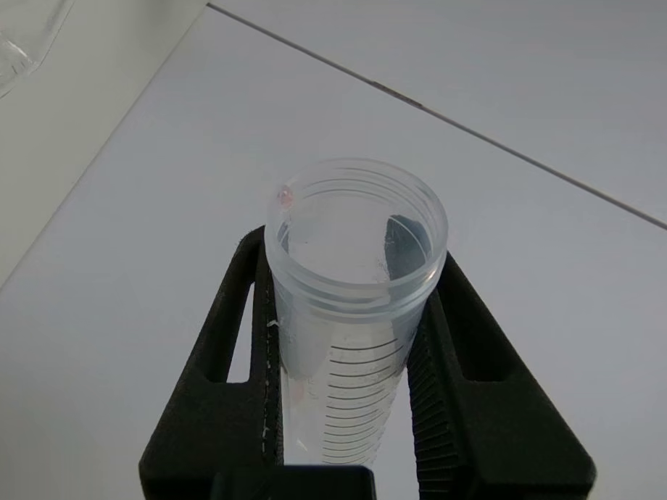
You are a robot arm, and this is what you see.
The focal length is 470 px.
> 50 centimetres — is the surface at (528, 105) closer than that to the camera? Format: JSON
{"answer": true}
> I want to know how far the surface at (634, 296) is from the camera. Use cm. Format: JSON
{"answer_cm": 36.9}
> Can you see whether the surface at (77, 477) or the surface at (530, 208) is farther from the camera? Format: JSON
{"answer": "surface at (530, 208)"}
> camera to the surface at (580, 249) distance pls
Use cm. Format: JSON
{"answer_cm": 37.3}
